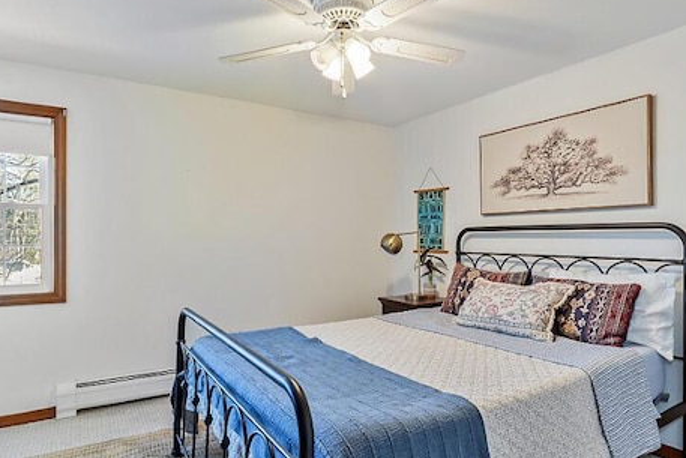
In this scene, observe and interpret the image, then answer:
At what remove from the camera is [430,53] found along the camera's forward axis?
7.17 ft

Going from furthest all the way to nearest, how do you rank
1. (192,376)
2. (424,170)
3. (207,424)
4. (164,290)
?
(424,170) > (164,290) > (192,376) > (207,424)

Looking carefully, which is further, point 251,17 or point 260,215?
point 260,215

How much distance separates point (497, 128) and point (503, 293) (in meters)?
1.51

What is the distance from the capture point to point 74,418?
3149 millimetres

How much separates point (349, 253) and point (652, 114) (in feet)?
8.92

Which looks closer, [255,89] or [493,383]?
[493,383]

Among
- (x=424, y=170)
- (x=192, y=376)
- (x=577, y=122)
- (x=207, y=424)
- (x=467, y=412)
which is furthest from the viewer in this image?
(x=424, y=170)

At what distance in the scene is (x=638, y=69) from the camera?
103 inches

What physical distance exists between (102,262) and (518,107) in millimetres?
3295

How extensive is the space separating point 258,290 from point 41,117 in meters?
1.99

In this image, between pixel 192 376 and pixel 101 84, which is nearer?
pixel 192 376

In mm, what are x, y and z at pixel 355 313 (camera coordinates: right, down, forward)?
(129, 843, 4411)

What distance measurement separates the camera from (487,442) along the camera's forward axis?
144 cm

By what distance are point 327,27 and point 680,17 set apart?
6.11ft

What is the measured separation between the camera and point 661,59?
251 cm

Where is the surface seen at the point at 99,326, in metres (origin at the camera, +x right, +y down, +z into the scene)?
(-1.77, 0.72, 3.36)

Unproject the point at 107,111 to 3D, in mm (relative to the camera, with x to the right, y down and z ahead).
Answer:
(-1709, -847, 3426)

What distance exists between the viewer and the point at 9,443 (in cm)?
279

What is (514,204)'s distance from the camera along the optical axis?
11.0 ft

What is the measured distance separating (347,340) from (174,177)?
80.2 inches

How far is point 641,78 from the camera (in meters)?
2.60

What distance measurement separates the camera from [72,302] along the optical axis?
3.28 metres
